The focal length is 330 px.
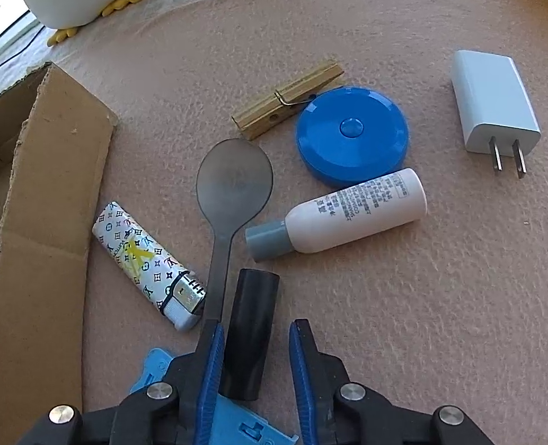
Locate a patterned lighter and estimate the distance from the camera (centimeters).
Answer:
(148, 264), 14.2 centimeters

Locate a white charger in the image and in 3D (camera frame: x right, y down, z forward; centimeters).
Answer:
[494, 109], at (9.3, -4.9, 10.9)

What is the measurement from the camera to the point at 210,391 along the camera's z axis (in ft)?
0.275

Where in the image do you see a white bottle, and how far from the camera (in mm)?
(343,213), 117 mm

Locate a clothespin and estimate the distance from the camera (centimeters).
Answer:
[288, 98], 14.8 centimeters

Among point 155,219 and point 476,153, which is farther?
point 155,219

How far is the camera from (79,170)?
0.509ft

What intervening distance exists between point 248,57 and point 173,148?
72 mm

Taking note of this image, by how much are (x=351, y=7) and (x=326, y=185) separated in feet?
0.437

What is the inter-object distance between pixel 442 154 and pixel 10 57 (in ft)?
2.002

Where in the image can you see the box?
[42, 221]

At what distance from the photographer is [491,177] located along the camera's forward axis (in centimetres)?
12.3

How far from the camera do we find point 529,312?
10.2 cm

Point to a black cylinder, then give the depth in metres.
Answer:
[250,332], 0.119 metres

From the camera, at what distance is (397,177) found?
116mm

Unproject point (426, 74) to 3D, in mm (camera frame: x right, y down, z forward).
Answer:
(81, -79, 147)

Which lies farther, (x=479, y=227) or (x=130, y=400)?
(x=479, y=227)

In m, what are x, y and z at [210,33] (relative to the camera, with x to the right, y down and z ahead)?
(-0.042, -0.134, 0.200)

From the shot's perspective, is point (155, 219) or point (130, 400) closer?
point (130, 400)

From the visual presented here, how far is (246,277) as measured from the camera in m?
0.125

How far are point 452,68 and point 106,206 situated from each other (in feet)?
0.666

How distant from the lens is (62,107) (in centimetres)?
14.2

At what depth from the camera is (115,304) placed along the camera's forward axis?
0.498 ft
